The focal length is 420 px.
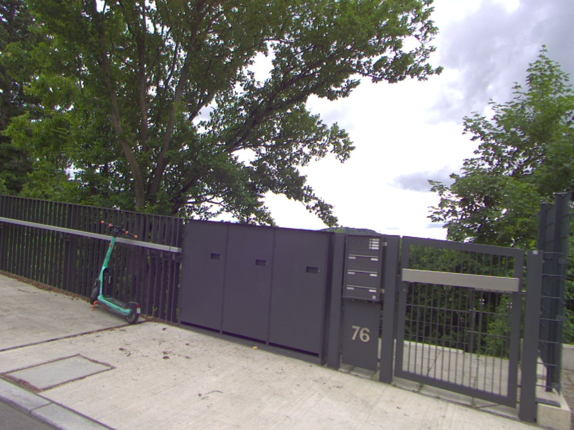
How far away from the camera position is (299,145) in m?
9.25

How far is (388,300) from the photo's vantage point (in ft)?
14.9

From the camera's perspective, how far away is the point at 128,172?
26.7 feet

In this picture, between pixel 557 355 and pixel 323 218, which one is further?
pixel 323 218

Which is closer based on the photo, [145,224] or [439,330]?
[145,224]

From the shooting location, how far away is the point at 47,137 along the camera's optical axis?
30.8ft

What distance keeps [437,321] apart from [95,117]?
858 centimetres

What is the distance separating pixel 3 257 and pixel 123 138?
3.43 m

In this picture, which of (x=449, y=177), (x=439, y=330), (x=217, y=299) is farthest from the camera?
(x=439, y=330)

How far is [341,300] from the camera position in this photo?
475cm

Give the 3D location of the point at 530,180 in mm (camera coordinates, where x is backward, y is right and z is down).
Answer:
(-8840, 4948, -659)

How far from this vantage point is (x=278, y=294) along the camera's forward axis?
5.06 meters

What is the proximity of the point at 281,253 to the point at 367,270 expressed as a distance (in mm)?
1063

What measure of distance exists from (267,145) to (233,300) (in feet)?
13.7

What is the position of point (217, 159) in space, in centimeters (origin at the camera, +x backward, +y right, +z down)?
(-705, -116, -89)

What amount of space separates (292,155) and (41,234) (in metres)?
6.05

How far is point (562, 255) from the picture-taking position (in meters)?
4.32

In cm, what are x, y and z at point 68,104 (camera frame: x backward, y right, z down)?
(-1049, -542, -264)

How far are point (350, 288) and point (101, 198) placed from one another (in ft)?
19.5

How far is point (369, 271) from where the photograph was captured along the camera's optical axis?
4602mm

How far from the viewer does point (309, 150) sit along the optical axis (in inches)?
435

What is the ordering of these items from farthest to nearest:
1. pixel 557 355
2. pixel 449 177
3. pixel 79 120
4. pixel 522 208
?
1. pixel 449 177
2. pixel 79 120
3. pixel 522 208
4. pixel 557 355
